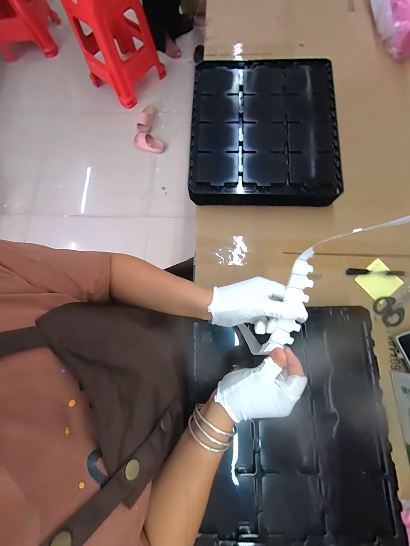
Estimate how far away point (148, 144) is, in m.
1.408
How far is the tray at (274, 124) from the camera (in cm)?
54.6
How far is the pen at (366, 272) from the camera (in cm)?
48.9
